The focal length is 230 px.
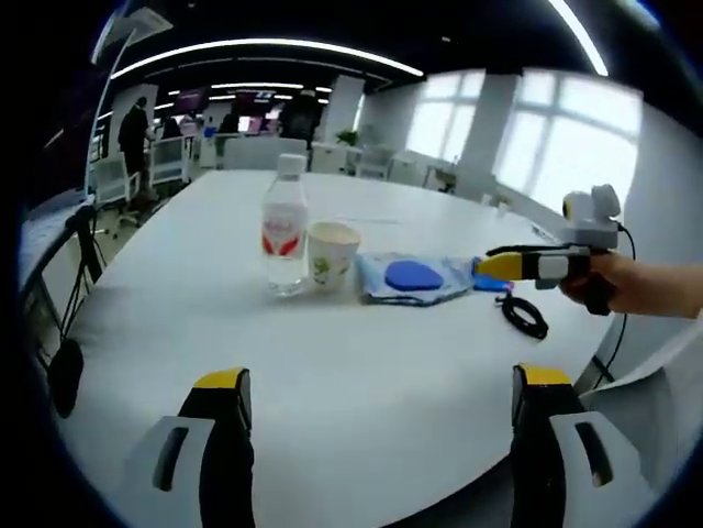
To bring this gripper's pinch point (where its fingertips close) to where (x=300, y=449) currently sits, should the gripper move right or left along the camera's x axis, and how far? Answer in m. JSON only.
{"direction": "left", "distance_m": 0.058}

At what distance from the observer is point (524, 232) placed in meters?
1.078

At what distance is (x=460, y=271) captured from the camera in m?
0.429

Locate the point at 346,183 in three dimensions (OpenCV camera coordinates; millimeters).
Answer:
(-119, -377, 951)

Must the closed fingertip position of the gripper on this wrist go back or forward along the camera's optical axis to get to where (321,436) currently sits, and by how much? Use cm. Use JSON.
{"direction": "forward", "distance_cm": 3.3}

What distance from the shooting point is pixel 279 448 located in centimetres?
13.7

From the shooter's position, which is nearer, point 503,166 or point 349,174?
point 503,166

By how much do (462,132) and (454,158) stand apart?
17.92 inches

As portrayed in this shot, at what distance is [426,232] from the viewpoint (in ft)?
2.073

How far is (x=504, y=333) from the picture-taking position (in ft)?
1.069

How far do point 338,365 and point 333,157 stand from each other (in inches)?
127.04

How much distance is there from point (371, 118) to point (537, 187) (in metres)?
4.798

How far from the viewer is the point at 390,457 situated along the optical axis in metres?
0.152

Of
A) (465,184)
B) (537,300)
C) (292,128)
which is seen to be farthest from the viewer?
(292,128)

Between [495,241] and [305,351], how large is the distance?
2.454 feet

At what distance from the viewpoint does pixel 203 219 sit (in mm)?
423

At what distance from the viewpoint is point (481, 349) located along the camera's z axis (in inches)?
11.35

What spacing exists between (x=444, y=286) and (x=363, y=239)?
0.670 feet

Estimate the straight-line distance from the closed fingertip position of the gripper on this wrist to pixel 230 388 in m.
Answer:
0.076

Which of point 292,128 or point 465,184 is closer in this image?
point 465,184

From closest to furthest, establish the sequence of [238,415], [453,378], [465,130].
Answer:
[238,415] < [453,378] < [465,130]

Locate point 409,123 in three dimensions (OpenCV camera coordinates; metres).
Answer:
(0.704, -2.961, 4.000)

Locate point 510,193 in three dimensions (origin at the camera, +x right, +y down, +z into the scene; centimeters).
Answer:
(159.9, -91.4, 230.2)

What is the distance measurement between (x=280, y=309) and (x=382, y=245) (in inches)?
10.96

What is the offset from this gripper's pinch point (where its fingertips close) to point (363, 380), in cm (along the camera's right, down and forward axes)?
(-0.9, 6.0, 9.4)

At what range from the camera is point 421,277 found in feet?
1.287

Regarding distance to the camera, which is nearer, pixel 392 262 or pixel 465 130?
pixel 392 262
